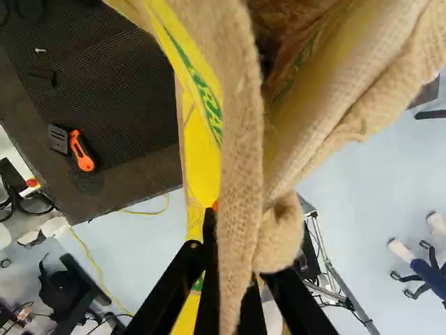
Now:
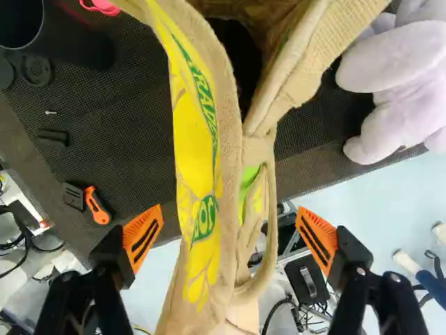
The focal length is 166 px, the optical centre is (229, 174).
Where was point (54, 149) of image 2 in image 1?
[42, 90]
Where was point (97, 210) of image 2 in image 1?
[81, 155]
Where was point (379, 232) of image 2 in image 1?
[373, 219]
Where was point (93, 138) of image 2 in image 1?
[80, 78]
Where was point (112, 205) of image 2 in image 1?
[96, 151]
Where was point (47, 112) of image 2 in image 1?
[36, 50]
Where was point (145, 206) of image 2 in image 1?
[131, 154]
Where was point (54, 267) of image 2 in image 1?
[40, 232]
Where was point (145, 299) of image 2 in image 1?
[138, 283]
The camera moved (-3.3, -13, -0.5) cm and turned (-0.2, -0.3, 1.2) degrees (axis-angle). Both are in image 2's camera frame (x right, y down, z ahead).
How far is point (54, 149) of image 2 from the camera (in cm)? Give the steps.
In image 1: (42, 90)
Lens distortion: too large to triangulate
Depth: about 37.4 cm
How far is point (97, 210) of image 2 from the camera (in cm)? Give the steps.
In image 1: (81, 155)
Lens distortion: small
Without the rotation = (81, 155) rotated by (0.2, 0.3, -1.2) degrees = (82, 158)
Parallax in y = 158 - 210 = -52 px
Pixels from centre = 158 - 174 = -16 px
Depth = (focal length * move down - pixels from centre * move ahead) / parallax = (166 * (-13) - (-16) * (-0.5)) / (-52) = (-2158 - 8) / (-52) = -2166 / (-52) = 41.7 cm
